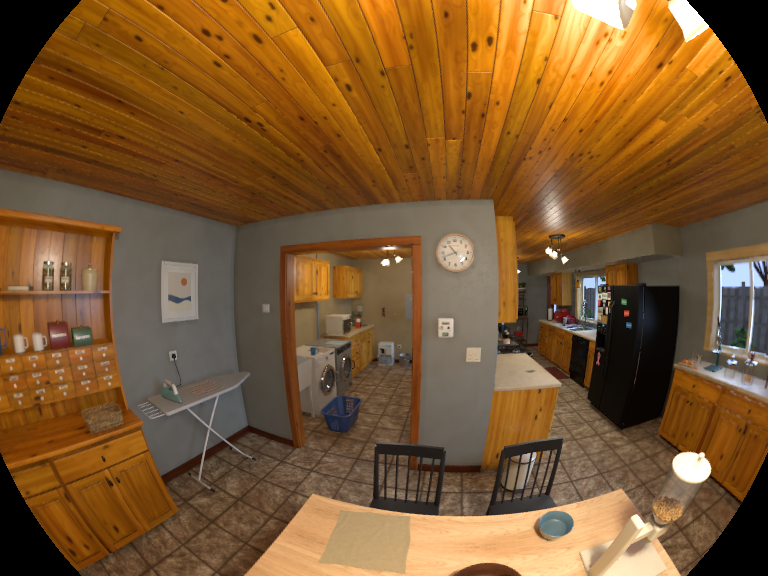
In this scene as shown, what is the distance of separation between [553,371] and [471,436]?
359.7cm

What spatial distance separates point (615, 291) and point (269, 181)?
147.78 inches

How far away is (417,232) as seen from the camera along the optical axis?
77.54 inches

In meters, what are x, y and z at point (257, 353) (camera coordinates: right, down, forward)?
(-1.327, 0.687, 2.353)

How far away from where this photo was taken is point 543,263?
5.249 metres

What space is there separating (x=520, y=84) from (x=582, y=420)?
3601mm

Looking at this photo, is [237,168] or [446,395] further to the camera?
[446,395]

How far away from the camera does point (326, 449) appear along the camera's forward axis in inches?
89.70

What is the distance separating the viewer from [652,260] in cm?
202.1

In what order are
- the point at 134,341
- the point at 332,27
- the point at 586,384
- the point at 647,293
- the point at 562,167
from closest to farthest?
the point at 332,27 → the point at 562,167 → the point at 134,341 → the point at 647,293 → the point at 586,384

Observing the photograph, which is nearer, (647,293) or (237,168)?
(237,168)

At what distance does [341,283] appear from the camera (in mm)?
4936

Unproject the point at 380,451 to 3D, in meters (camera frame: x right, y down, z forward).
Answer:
(-0.019, 0.906, 1.194)

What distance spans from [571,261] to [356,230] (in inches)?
162.19

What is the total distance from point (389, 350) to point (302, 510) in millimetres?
4744

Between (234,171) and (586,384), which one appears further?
(586,384)

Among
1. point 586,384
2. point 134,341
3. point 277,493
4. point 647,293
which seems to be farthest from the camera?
point 586,384

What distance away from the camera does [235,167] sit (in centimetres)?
118.1

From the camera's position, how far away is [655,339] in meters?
1.622

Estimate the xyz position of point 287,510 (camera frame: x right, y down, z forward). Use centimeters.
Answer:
(-75.2, 173.4, 131.4)

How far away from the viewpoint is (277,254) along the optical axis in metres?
2.287

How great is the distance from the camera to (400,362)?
541.9cm

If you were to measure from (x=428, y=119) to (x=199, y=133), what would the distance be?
1042 mm
